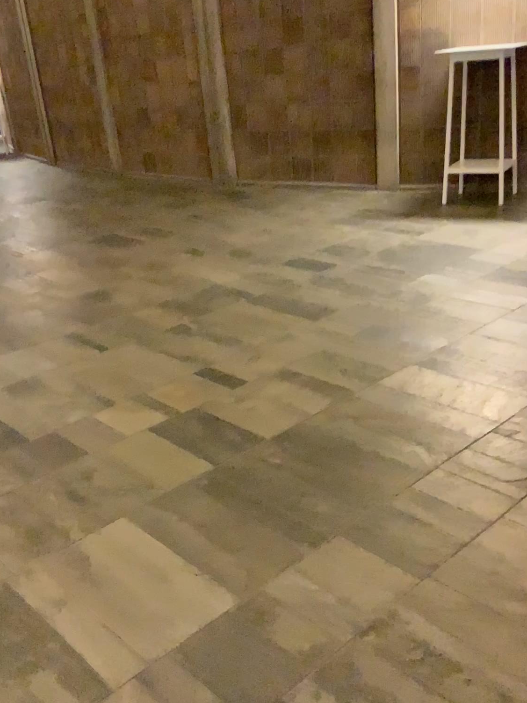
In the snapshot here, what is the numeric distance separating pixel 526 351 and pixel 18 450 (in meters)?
2.22

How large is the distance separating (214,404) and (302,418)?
0.41 metres

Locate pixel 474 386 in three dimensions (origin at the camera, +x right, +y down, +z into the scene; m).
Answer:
(0.87, 0.15, 3.06)

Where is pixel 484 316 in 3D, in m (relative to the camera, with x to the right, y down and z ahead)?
(1.13, -0.18, 3.81)

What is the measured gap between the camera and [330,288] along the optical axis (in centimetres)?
448

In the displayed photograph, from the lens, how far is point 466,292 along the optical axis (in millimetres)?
4221

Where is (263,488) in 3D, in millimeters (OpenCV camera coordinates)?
(1, 462, 2507)

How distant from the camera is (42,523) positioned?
242 centimetres

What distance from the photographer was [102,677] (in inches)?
70.4

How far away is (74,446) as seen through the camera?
2.90 m

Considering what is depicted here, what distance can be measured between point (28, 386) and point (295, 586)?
6.37 ft

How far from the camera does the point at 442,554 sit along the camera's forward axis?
2092mm

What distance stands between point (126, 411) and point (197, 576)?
1172 mm

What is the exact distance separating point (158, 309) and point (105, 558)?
232cm

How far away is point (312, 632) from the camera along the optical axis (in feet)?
6.10

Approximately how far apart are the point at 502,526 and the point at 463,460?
390mm

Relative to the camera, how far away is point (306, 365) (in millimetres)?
3423

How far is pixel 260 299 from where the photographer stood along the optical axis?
4.40 meters
